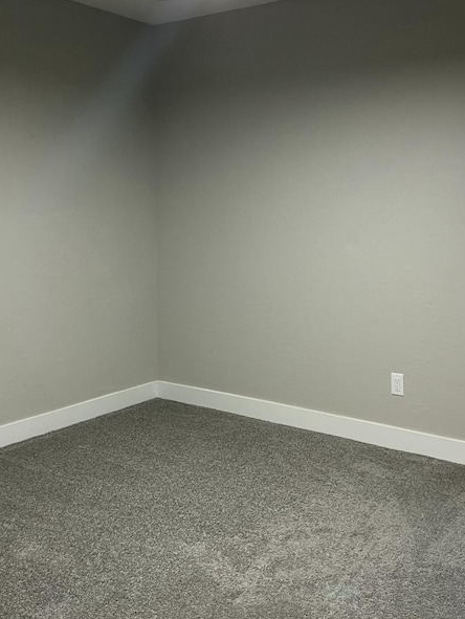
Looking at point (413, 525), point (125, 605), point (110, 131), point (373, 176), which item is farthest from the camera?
point (110, 131)

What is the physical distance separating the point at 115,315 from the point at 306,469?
1.64 meters

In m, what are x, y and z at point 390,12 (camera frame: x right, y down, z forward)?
(0.80, -1.52, 3.29)

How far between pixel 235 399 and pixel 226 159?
4.84ft

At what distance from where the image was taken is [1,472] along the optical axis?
3.29 metres

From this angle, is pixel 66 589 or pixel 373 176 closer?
pixel 66 589

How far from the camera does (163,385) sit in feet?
14.8

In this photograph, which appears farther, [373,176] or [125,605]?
[373,176]

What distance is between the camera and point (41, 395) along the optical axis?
3.84 m

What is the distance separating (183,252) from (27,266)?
3.38 feet

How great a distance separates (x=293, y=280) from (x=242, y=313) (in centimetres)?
43

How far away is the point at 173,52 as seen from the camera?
422 cm

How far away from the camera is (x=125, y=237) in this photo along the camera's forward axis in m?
4.24

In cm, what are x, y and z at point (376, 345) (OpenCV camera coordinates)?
(77, 19, 354)

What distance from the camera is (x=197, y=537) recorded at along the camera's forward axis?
2615mm

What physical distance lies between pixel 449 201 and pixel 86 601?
2.34 m

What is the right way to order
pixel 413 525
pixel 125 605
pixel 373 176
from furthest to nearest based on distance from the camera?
pixel 373 176, pixel 413 525, pixel 125 605

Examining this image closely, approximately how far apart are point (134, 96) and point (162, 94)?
206 millimetres

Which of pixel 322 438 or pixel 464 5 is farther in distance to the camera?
pixel 322 438

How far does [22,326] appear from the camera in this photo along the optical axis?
12.1 ft

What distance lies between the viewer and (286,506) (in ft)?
9.39

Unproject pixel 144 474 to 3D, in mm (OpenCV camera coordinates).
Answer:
(-415, 778, 3239)

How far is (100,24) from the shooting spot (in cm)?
394
